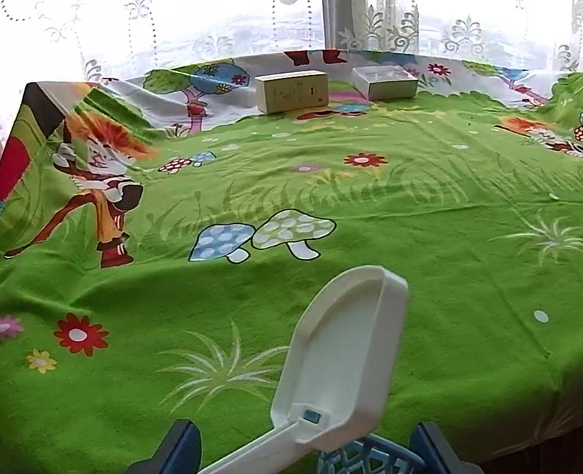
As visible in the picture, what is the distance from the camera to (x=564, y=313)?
0.187 m

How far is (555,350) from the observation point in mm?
165

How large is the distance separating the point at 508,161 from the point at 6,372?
18.67 inches

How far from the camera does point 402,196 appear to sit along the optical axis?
300mm

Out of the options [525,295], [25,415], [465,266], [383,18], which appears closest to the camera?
[25,415]

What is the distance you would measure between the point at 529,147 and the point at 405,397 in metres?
0.412

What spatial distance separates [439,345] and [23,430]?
0.219 meters

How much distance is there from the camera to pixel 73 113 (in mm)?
370

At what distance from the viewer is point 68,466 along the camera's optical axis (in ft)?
0.420

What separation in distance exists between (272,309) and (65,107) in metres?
0.352

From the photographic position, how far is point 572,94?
1.658ft

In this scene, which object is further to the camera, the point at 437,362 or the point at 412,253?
the point at 412,253

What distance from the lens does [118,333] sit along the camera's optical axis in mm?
204

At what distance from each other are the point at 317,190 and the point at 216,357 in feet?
0.577

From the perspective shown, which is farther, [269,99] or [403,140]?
[269,99]

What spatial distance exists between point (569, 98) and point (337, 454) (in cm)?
69.3

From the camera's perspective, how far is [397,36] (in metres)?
0.640

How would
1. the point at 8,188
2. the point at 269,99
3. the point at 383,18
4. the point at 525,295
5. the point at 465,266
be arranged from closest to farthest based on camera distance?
the point at 525,295, the point at 465,266, the point at 8,188, the point at 269,99, the point at 383,18

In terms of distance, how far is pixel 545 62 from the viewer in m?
0.645

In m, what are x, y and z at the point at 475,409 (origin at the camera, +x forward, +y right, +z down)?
(0.146, 0.085, 0.076)

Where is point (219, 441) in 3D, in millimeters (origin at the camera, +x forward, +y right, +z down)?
(144, -32, 86)

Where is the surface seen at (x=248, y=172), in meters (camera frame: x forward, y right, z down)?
(0.357, -0.041, -0.062)

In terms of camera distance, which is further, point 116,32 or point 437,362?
point 116,32
